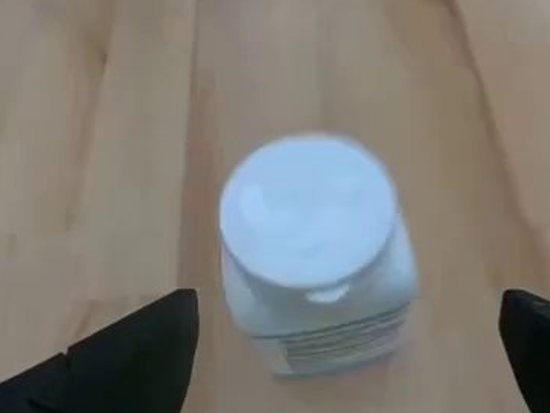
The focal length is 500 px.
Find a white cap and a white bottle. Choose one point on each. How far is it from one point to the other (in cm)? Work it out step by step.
White cap: at (309, 197), depth ~ 10.9 cm
White bottle: at (320, 278), depth ~ 10.0 cm
Offset in the image plane ~ 1.7 cm
Depth offset = 10.9 - 10.0 = 0.9 cm
Total distance = sqrt(offset in the image plane**2 + depth offset**2) = sqrt(1.7**2 + 0.9**2) = 1.9 cm
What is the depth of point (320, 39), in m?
0.254
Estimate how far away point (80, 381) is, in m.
0.065
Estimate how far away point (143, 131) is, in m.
0.233
